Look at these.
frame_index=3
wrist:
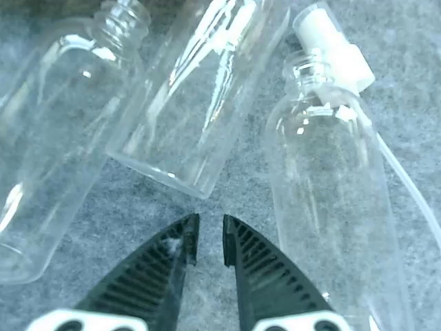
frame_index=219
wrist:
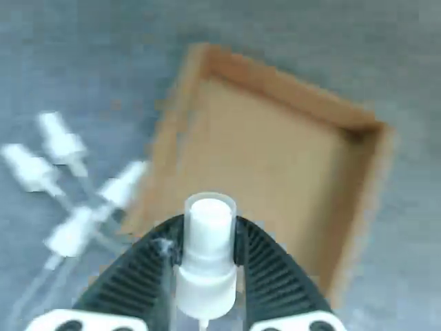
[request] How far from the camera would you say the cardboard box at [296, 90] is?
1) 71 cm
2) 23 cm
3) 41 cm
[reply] 2
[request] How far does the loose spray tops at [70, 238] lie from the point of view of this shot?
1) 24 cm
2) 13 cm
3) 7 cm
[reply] 1
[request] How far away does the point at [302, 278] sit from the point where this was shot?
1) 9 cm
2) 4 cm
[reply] 1
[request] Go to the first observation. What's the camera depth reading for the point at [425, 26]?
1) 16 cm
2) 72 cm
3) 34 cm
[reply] 1
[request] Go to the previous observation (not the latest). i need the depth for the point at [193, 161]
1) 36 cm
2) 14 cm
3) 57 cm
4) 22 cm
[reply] 2
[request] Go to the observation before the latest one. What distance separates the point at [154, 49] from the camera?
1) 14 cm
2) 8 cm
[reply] 1
